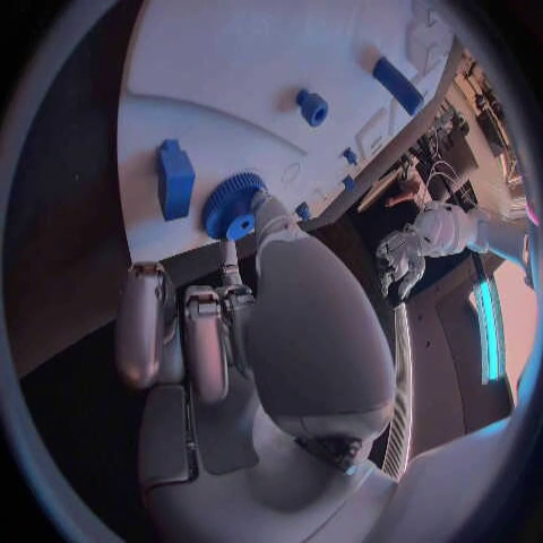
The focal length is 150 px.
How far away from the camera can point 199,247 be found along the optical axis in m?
0.165

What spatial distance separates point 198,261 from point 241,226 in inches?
3.85

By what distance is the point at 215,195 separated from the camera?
0.105m

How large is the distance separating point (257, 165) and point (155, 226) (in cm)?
8.8

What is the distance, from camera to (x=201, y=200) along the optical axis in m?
0.105

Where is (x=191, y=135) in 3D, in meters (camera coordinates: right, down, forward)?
(-0.039, -0.056, 0.060)

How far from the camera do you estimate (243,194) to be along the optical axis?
0.110 m

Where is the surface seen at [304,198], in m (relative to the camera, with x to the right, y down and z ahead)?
(0.060, -0.094, 0.230)

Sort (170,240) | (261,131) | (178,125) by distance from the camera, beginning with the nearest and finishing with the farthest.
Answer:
(178,125) < (261,131) < (170,240)

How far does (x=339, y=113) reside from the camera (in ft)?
0.327

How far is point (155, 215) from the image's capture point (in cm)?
8.5

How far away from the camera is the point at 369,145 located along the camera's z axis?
0.169m

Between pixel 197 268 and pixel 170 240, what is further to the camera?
pixel 197 268

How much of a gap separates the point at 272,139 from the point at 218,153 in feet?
0.133

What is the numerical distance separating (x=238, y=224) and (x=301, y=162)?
0.284 feet

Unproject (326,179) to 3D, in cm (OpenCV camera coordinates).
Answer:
(9.2, -11.7, 21.3)

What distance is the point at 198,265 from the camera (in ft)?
0.667

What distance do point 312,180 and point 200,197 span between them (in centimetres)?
15.5

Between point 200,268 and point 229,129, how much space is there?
176 mm

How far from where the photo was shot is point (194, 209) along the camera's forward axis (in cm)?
10.8

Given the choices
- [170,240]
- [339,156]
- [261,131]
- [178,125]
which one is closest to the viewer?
[178,125]

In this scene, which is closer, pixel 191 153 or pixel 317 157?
pixel 191 153
